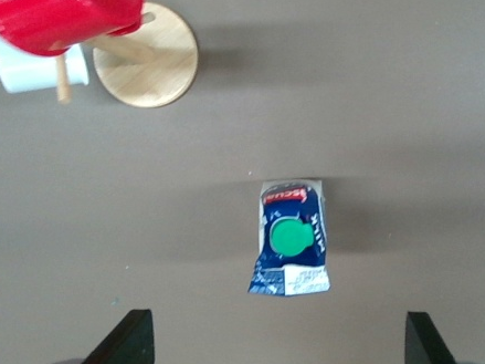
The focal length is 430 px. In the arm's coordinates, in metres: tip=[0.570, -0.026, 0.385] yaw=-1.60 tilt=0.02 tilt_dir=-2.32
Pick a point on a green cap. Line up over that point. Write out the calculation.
Green cap: pixel (292, 236)
Where the gripper would land: (291, 226)
Error right in the picture ≈ 0.000 m
Error up in the picture ≈ -0.009 m
Picture right, in the arm's axes = (cos(yaw), sin(yaw)) = (cos(-1.60), sin(-1.60)) = (-0.029, -1.000)
Picture up, in the arm's axes = (-sin(yaw), cos(yaw)) = (1.000, -0.029)
Move = error right · picture right + error up · picture up = 0.000 · (-0.029, -1.000) + (-0.009) · (1.000, -0.029) = (-0.009, 0.000) m
Target = tip + move = (0.570, -0.026) + (-0.009, 0.000) = (0.561, -0.026) m
Distance to move = √((-0.009)² + 0.000²) = 0.009 m
Lined up to begin with (within 0.02 m)? 0.009 < 0.02, so yes
